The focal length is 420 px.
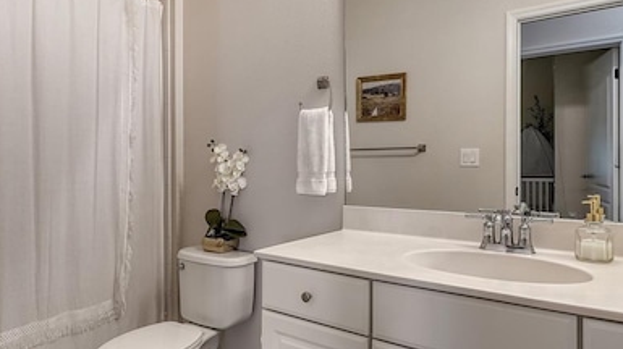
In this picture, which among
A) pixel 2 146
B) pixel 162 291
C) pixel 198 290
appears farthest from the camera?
pixel 162 291

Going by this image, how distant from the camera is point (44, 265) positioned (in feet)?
5.78

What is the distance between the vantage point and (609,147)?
1.28 m

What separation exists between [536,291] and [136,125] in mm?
1859

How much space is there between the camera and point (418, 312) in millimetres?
1062

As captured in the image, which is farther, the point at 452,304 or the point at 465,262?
the point at 465,262

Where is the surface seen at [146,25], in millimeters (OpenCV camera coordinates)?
(-875, -791, 2116)

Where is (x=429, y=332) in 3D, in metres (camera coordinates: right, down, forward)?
(0.28, 0.38, 1.05)

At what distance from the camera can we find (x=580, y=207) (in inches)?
52.2

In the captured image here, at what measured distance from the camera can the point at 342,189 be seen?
1749mm

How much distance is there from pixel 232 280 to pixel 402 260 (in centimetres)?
91

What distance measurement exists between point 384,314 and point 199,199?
138cm

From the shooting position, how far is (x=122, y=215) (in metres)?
2.03

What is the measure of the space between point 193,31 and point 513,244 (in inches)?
72.2

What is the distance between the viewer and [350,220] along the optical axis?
5.66 ft

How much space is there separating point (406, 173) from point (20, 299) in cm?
165

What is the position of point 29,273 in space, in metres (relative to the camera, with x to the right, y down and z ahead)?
(-1.18, 0.41, 1.72)

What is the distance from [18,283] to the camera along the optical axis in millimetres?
1687

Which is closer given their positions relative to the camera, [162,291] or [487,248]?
[487,248]

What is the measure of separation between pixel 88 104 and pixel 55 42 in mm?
297

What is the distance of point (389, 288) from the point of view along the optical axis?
110cm

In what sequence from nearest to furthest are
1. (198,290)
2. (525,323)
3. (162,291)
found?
(525,323)
(198,290)
(162,291)
